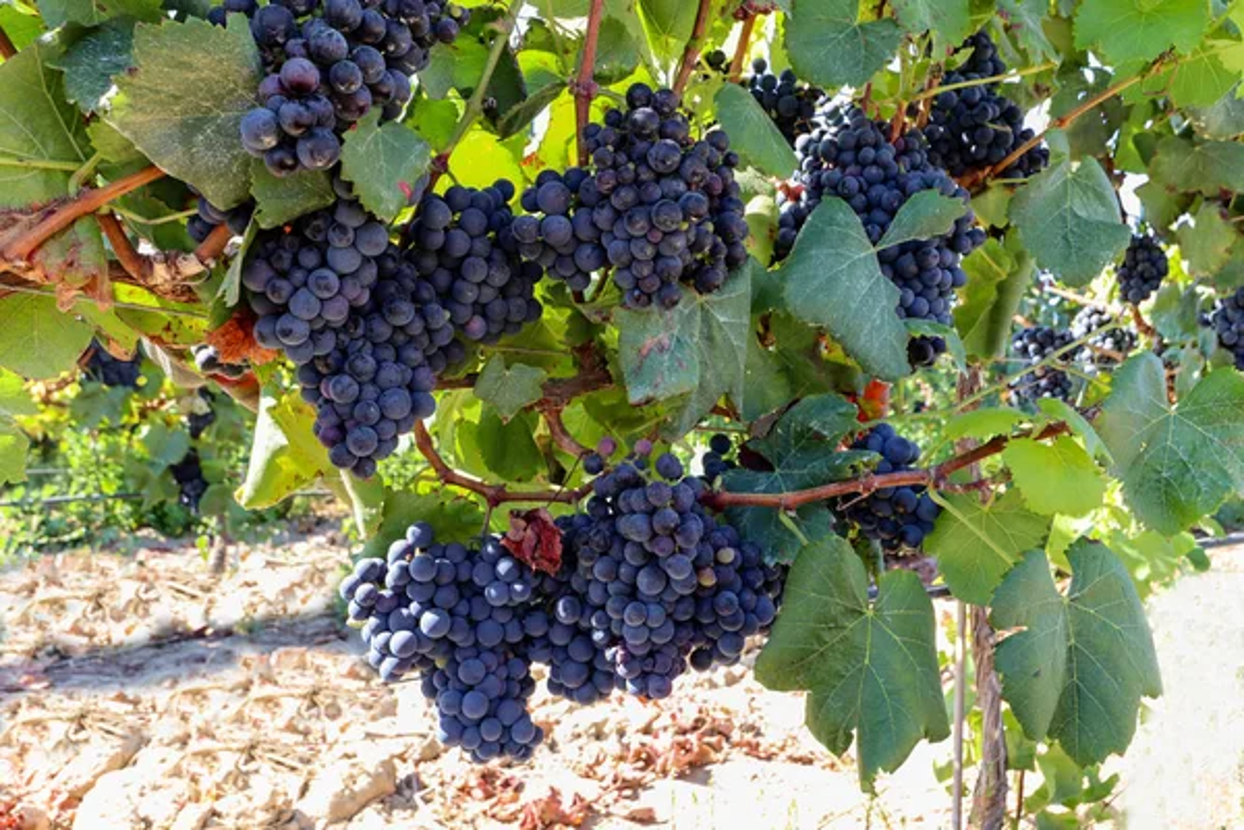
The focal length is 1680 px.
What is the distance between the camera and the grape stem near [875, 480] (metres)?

~0.868 m.

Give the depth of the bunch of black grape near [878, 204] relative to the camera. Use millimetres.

~955 mm.

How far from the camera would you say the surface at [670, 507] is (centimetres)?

~82.8 cm.

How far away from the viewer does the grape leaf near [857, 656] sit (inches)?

~34.8 in.

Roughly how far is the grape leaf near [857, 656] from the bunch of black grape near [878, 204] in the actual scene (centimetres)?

~25.8 cm.

